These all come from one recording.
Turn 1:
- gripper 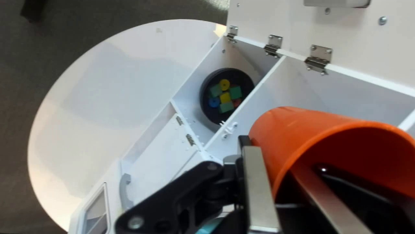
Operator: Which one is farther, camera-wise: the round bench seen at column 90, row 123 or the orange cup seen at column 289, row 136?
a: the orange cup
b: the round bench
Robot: b: the round bench
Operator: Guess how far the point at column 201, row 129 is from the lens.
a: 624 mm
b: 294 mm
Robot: a: 624 mm
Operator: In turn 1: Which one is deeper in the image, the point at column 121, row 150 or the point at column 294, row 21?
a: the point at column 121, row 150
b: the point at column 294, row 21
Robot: a: the point at column 121, row 150
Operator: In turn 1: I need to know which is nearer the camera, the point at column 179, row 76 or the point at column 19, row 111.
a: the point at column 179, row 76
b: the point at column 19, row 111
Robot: a: the point at column 179, row 76
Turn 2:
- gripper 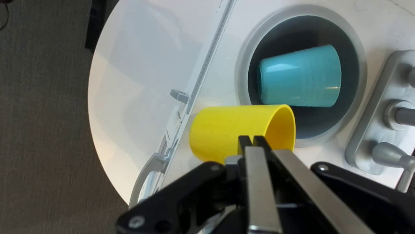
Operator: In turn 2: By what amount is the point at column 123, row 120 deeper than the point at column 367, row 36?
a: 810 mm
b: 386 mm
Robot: b: 386 mm
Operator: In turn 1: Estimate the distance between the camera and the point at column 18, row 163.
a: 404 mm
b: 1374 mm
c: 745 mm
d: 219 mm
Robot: b: 1374 mm
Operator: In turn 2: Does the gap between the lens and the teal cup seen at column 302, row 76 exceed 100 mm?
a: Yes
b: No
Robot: a: Yes
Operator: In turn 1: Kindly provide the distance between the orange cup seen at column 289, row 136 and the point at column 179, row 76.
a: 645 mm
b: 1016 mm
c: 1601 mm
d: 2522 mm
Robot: a: 645 mm
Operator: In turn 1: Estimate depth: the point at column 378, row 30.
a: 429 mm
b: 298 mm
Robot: b: 298 mm
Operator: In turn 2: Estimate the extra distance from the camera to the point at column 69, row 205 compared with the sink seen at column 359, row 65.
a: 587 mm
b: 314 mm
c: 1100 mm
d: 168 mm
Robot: c: 1100 mm
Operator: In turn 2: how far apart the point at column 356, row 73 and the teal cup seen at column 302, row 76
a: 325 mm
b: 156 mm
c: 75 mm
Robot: c: 75 mm
